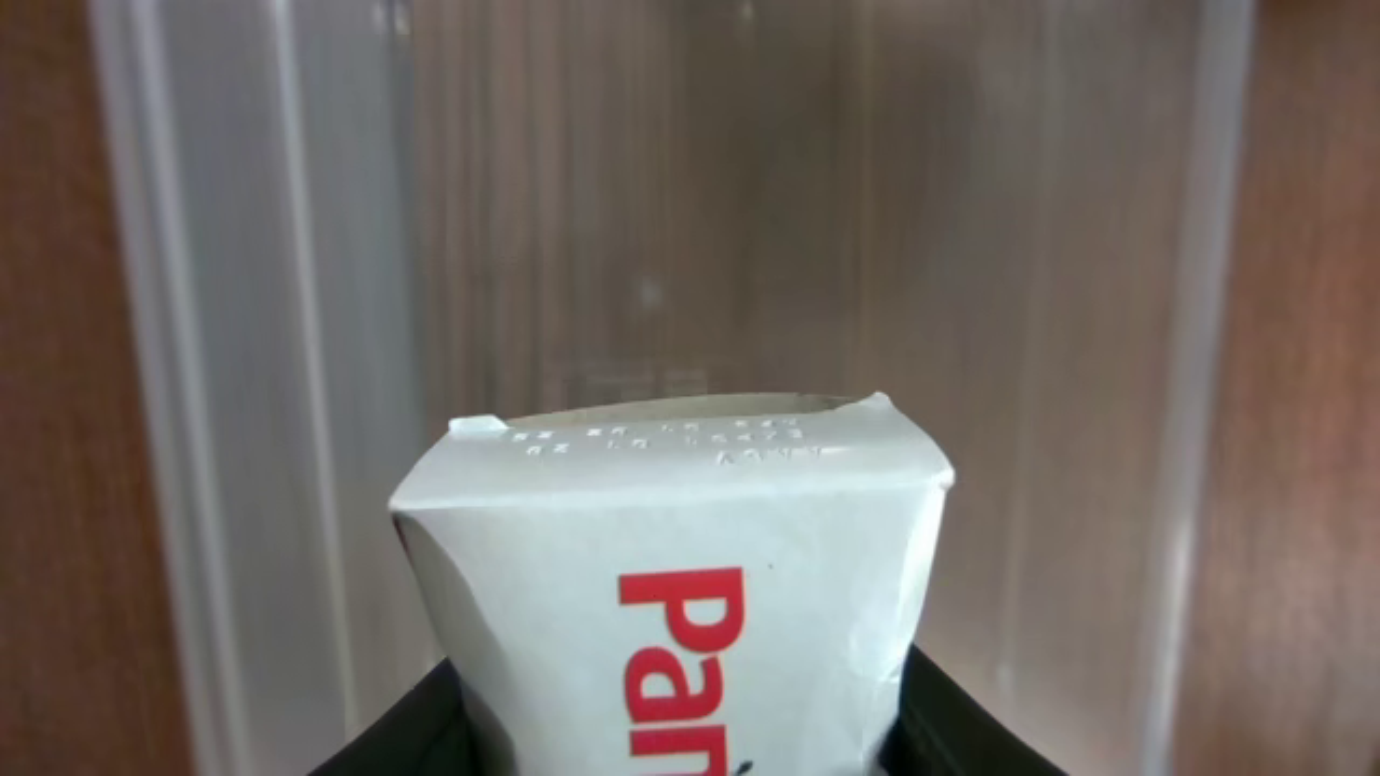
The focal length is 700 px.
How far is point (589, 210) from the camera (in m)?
0.17
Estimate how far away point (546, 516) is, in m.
0.06
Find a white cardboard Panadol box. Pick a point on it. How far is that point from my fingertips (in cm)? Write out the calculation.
Where the fingertips would meet: at (684, 636), depth: about 9.5 cm
White cardboard Panadol box: at (673, 548), depth: about 6.5 cm
Ahead = object depth - fingertip depth = 6.5 - 9.5 = -3.0 cm
Right of the fingertips: about -0.1 cm
Down from the fingertips: about -1.9 cm
Straight-line distance = sqrt(ahead^2 + right^2 + down^2) = sqrt((-3.0)^2 + (-0.1)^2 + (-1.9)^2) = 3.6 cm
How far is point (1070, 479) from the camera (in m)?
0.21
